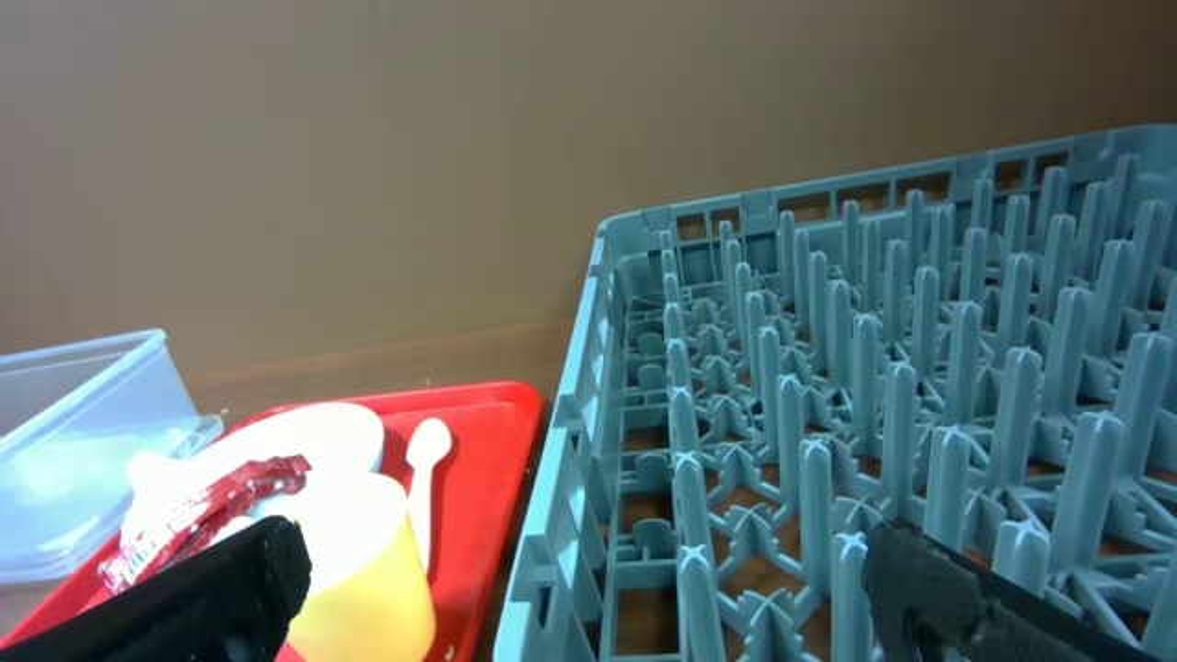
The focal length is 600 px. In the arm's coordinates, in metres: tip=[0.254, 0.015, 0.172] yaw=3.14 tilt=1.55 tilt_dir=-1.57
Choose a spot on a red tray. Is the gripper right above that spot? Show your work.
Red tray: at (488, 412)
Where the gripper would land: below the image
Error right in the image ≈ -0.116 m
Error up in the image ≈ 0.340 m
Image right, in the arm's axes = (cos(yaw), sin(yaw)) = (cos(3.14), sin(3.14)) = (-1.000, 0.002)
Image up, in the arm's axes = (-sin(yaw), cos(yaw)) = (-0.002, -1.000)
Move = error right × image right + error up × image up = -0.116 × (-1.000, 0.002) + 0.340 × (-0.002, -1.000) = (0.115, -0.340) m
Goal = tip + move = (0.254, 0.015) + (0.115, -0.340) = (0.369, -0.325) m
Length of the move = √(0.115² + (-0.340)²) = 0.359 m
Lined up (within 0.02 m)? 0.359 ≥ 0.02, so no
